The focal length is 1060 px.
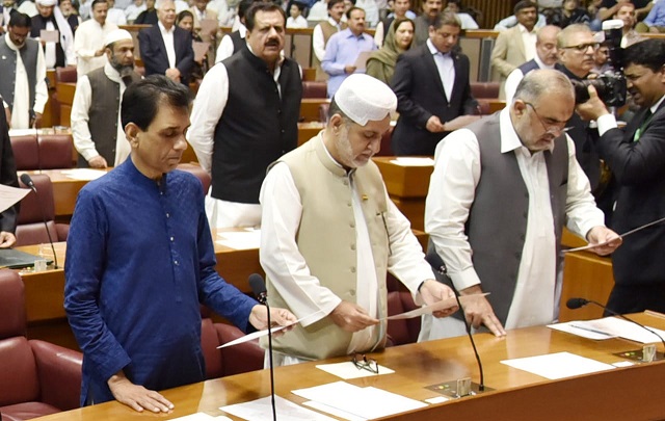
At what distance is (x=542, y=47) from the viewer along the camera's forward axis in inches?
217

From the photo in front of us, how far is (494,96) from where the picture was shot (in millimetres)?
11211

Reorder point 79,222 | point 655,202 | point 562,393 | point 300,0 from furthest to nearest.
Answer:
point 300,0 → point 655,202 → point 562,393 → point 79,222

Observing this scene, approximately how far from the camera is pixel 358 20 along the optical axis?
31.7 ft

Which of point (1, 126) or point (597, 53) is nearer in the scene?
point (1, 126)

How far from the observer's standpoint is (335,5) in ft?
38.4

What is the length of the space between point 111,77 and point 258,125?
67.9 inches

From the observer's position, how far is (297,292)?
2.76m

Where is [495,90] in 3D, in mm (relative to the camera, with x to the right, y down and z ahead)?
(1712, -1258, 11211)

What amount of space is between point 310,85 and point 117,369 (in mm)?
8482

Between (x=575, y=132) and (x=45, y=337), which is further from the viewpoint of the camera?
(x=575, y=132)

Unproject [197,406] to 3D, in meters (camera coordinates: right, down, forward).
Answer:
(-0.31, 0.45, 2.42)

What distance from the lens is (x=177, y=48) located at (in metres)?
9.02

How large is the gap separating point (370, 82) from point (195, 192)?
556 mm

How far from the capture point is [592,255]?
502 cm

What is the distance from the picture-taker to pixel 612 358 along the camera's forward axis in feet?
9.98

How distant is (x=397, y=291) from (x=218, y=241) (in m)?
0.75

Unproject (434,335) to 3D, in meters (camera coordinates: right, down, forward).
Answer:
(0.34, 0.41, 3.50)

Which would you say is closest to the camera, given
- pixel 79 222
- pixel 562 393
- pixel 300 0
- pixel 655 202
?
pixel 79 222

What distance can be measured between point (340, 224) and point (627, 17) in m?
7.70

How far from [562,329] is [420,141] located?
3095mm

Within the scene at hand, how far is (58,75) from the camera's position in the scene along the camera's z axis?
1049 cm

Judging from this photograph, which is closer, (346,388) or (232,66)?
(346,388)
